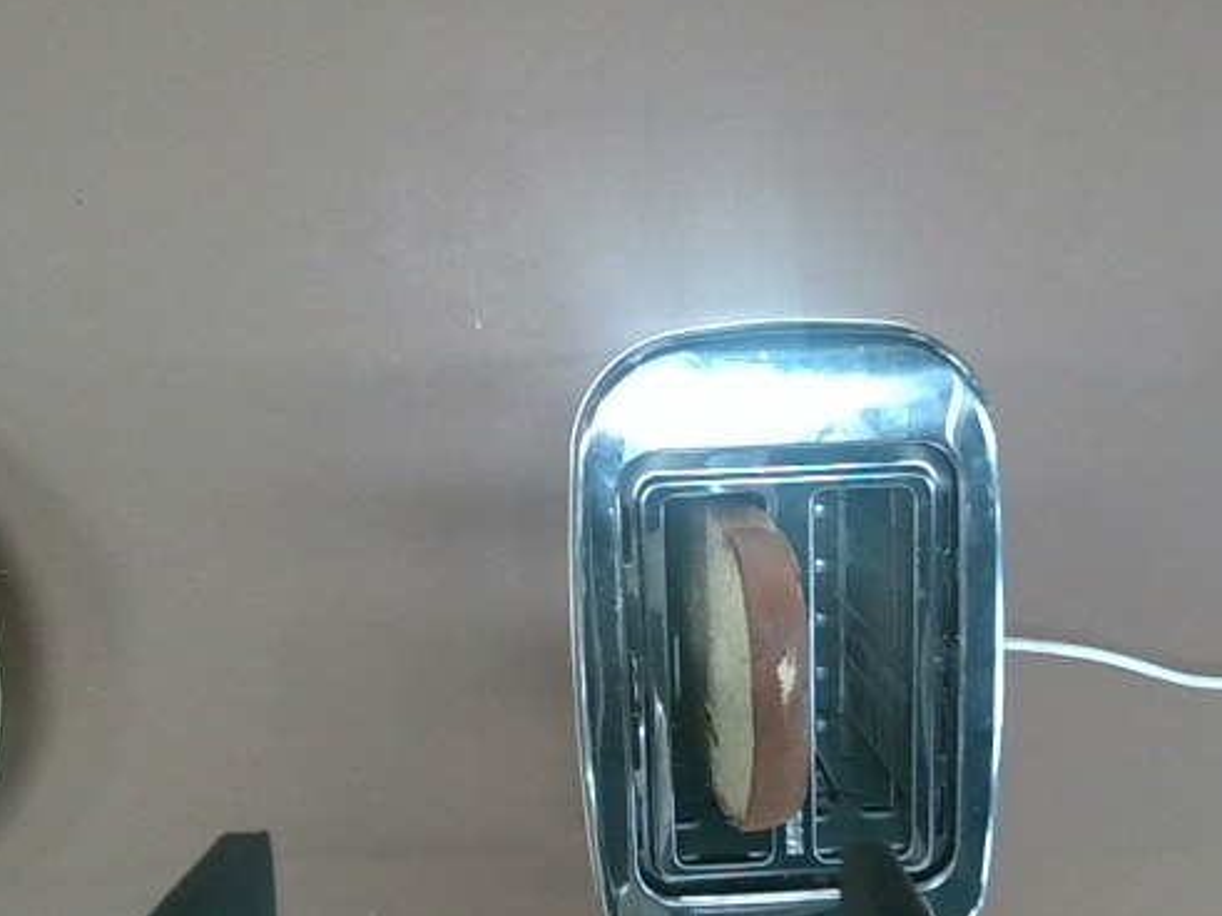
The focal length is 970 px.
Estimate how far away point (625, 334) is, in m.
0.51
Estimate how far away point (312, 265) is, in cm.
49.9
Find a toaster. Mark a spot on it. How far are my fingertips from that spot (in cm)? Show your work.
Where the fingertips would meet: at (567, 862), depth ~ 16.4 cm
Toaster: at (777, 387), depth ~ 32.8 cm
Forward = object depth - fingertip depth = 32.8 - 16.4 = 16.4 cm
Right of the fingertips ~ 6.1 cm
Down from the fingertips ~ -10.2 cm
Straight-line distance = sqrt(forward**2 + right**2 + down**2) = sqrt(16.4**2 + 6.1**2 + (-10.2)**2) = 20.3 cm
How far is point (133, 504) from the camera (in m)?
0.52
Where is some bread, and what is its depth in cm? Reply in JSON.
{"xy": [755, 670], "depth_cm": 29.3}
